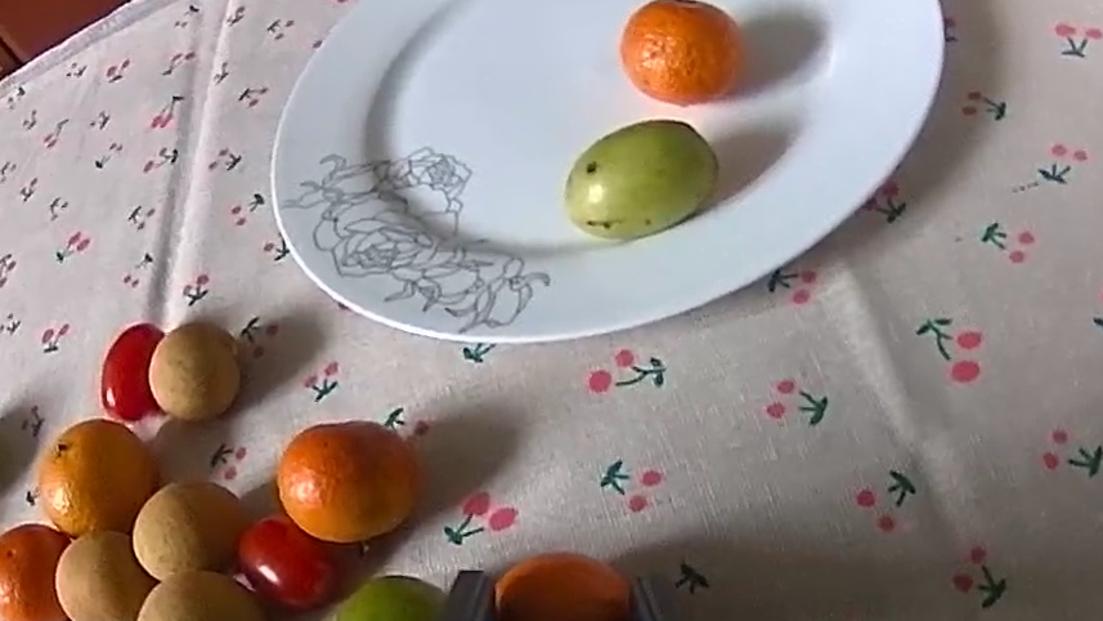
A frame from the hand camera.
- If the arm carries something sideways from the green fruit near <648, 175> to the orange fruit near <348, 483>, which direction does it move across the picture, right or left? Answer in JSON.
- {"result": "left"}
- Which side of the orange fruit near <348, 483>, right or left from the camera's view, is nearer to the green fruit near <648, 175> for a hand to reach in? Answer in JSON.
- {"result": "right"}
